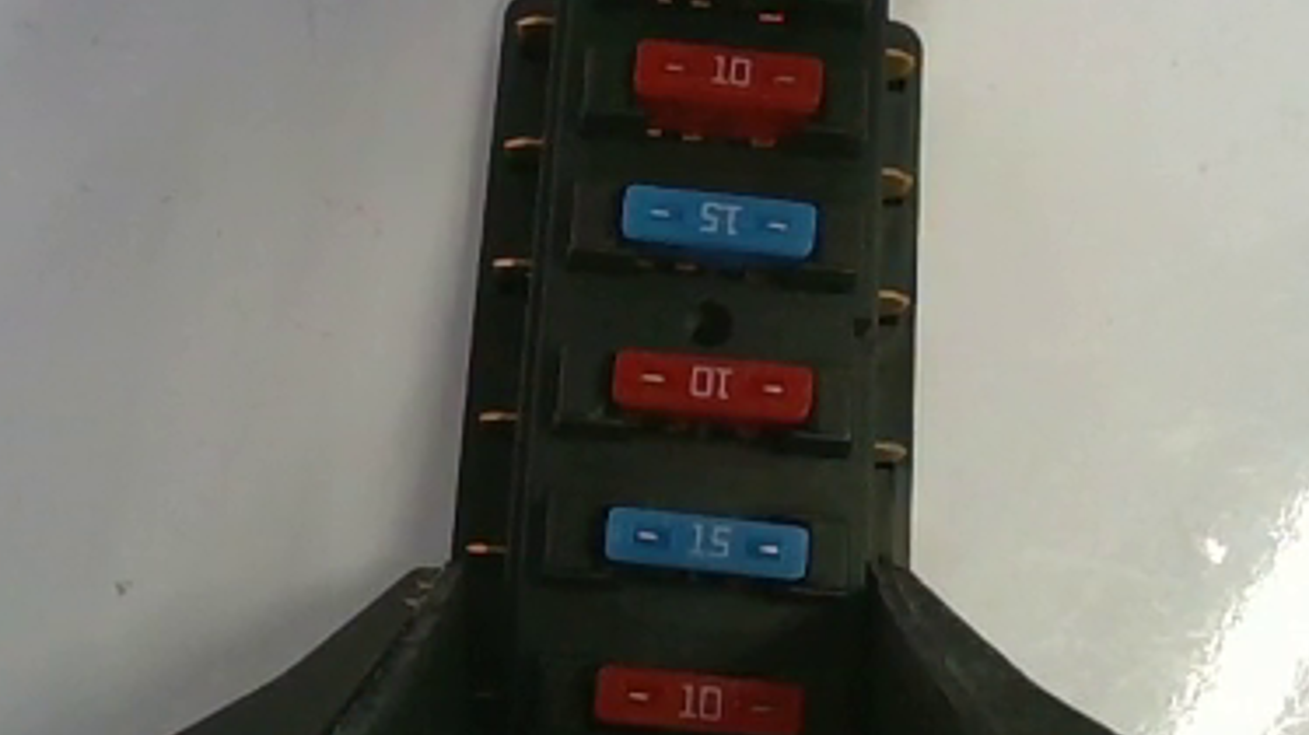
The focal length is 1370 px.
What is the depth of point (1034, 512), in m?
0.169
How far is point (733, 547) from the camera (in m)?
0.135
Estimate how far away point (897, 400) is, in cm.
15.2
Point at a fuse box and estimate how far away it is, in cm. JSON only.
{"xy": [701, 386], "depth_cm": 13.8}
